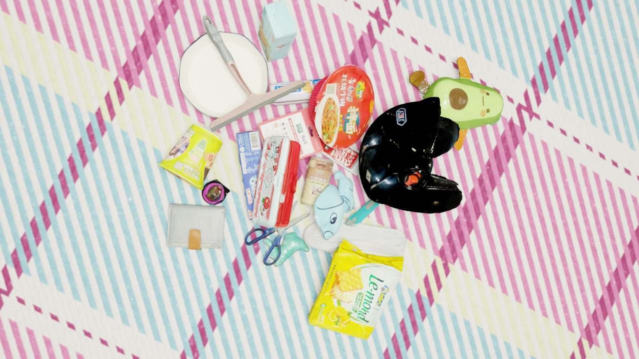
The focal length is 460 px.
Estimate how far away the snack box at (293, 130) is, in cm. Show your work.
Opposite edges: (262, 142), (314, 125)
True span ≈ 12.9 cm
Span in the image = √((314 - 262)² + (142 - 125)²) = 55 px
Depth = focal length × true span / span in the image = 460 × 12.9 / 55 = 107.9 cm
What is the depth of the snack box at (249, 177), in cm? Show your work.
Opposite edges: (238, 132), (251, 219)
True span ≈ 20.6 cm
Span in the image = √((251 - 238)² + (219 - 132)²) = 88 px
Depth = focal length × true span / span in the image = 460 × 20.6 / 88 = 107.7 cm
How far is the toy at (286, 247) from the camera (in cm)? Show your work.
Opposite edges: (267, 259), (304, 241)
True span ≈ 9.8 cm
Span in the image = √((304 - 267)² + (259 - 241)²) = 41 px
Depth = focal length × true span / span in the image = 460 × 9.8 / 41 = 110.0 cm
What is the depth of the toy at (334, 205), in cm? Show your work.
Opposite edges: (351, 180), (318, 227)
True span ≈ 13.4 cm
Span in the image = √((351 - 318)² + (227 - 180)²) = 57 px
Depth = focal length × true span / span in the image = 460 × 13.4 / 57 = 108.1 cm
